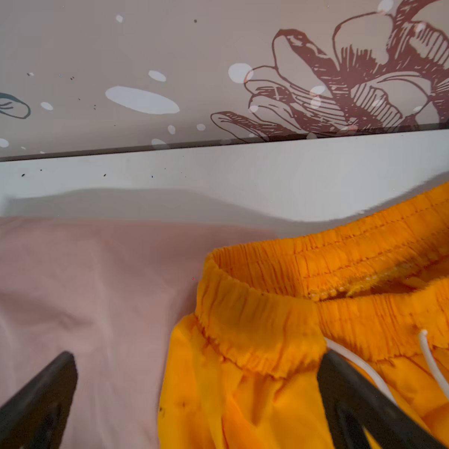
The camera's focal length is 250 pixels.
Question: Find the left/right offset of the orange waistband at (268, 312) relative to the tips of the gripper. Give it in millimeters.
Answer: 41 millimeters to the right to line up with the orange waistband at (268, 312).

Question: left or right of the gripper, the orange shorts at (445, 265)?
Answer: For the orange shorts at (445, 265), it's right.

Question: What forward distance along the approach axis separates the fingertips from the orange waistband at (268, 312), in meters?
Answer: Close to 0.039 meters.

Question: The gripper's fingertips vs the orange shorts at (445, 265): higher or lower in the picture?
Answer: In the picture, the gripper's fingertips appear lower than the orange shorts at (445, 265).

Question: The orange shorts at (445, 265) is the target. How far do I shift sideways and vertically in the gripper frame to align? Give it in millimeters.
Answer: To line the gripper up with the orange shorts at (445, 265) in its own frame, it should move 190 millimeters to the right and 27 millimeters down.

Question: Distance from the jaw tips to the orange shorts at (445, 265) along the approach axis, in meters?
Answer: 0.091 meters.

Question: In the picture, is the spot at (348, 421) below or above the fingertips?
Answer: The spot at (348, 421) appears below the fingertips in the picture.

